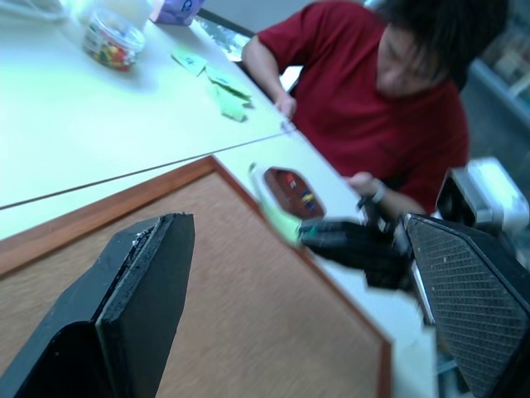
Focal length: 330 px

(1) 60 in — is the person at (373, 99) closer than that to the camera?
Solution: Yes
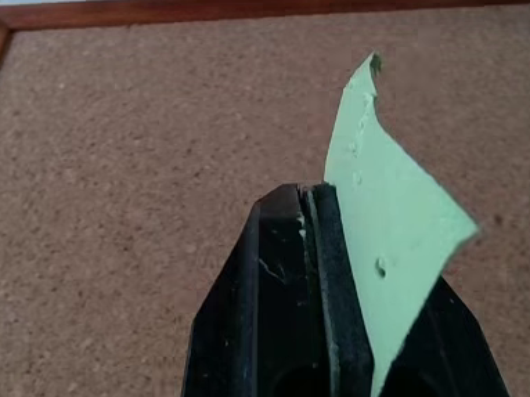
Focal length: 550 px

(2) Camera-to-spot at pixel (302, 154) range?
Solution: 8.2 in
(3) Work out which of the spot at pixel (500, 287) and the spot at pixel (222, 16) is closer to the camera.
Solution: The spot at pixel (500, 287)
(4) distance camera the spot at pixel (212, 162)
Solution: 8.3 in
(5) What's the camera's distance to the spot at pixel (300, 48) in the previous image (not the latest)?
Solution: 31.8 in
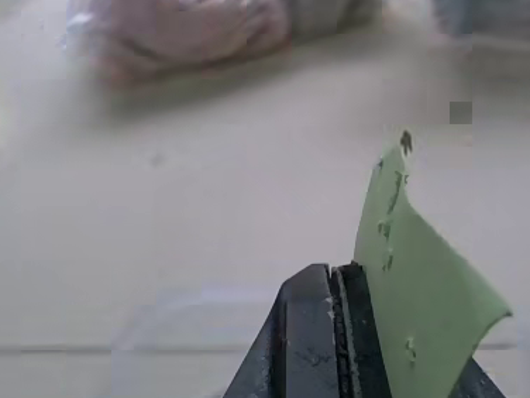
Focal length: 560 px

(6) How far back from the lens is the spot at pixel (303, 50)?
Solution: 15.3 in
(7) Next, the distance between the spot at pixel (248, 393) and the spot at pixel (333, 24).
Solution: 13.8 in
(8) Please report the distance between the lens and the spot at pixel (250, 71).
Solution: 15.3 in
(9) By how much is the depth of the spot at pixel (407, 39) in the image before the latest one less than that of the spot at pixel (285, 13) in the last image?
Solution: 5.4 in
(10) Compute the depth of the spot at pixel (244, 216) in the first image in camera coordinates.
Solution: 13.5 in
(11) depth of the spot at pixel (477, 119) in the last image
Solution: 12.0 in
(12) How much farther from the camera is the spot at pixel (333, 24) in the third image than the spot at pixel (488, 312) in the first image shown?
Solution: 12.4 in
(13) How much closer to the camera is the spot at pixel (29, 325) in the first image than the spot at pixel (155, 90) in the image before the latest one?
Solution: 2.8 in
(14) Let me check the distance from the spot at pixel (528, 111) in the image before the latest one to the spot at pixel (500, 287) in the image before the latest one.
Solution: 3.1 in
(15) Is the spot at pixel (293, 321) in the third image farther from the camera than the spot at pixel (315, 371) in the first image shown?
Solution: No
